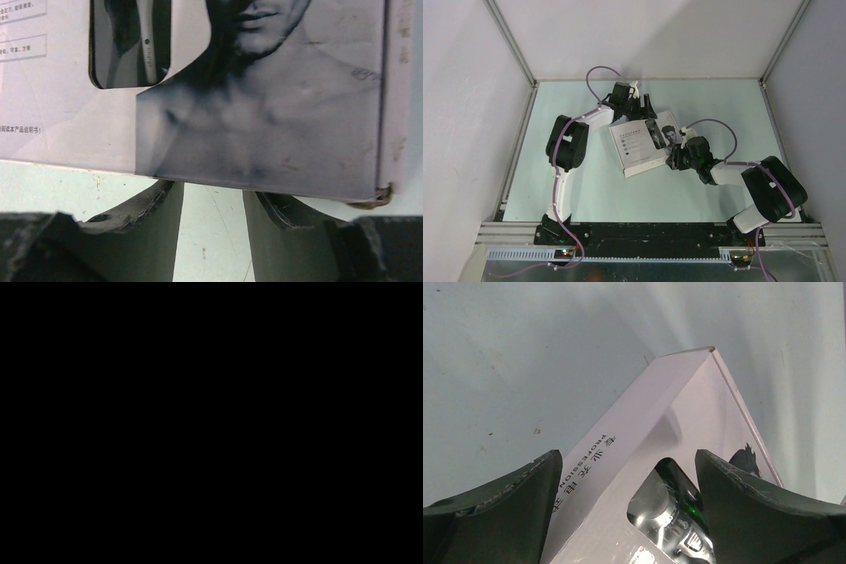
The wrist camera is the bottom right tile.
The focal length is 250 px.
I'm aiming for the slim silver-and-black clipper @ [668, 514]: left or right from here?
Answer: right
